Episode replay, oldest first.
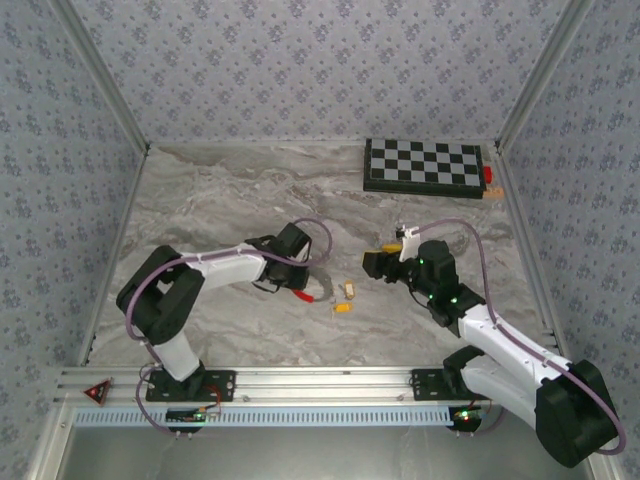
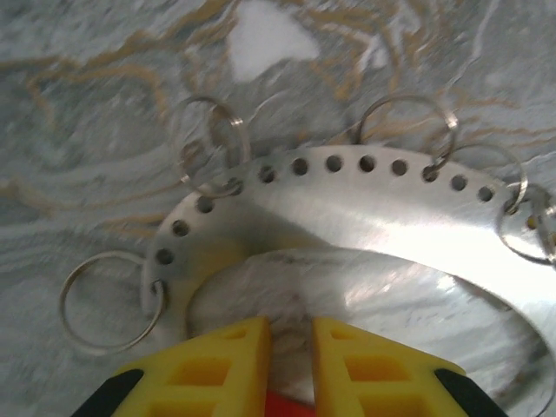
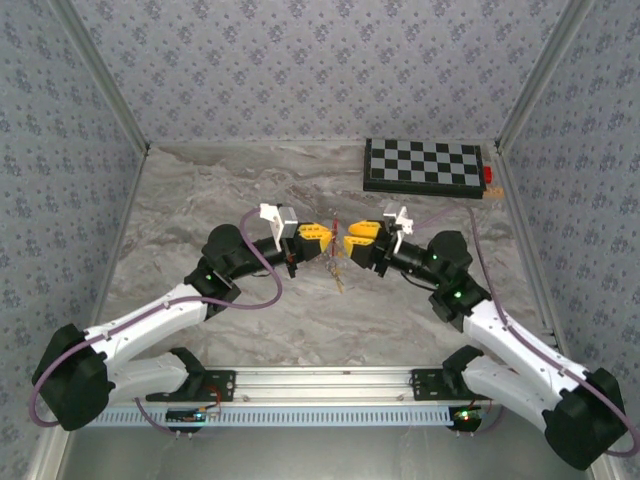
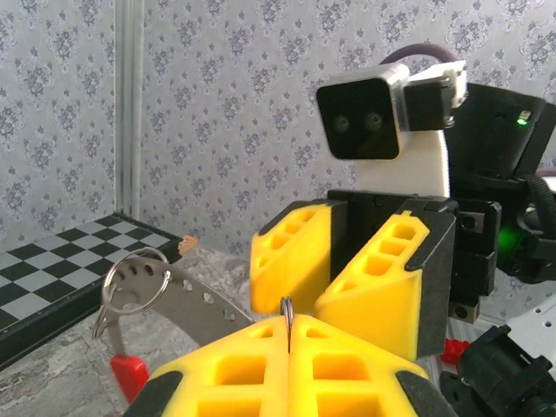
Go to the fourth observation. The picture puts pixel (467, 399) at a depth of 0.395 meters.
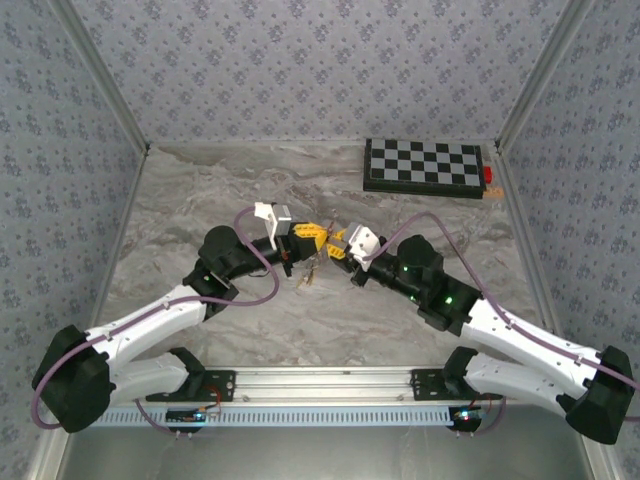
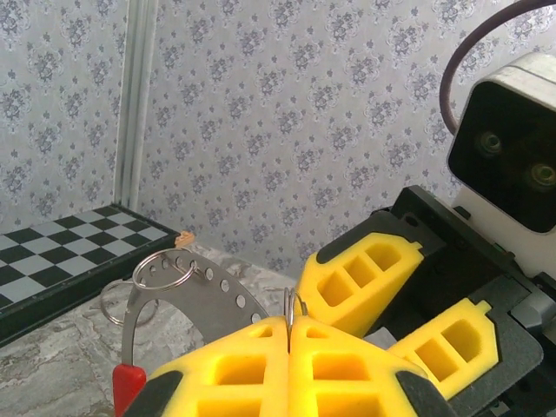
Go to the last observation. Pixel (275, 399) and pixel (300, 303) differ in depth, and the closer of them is pixel (275, 399).
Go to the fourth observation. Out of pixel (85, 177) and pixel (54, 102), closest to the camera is pixel (54, 102).
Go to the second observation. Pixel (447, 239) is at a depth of 0.095 meters.
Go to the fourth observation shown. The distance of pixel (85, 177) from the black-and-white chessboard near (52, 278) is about 0.305 meters.
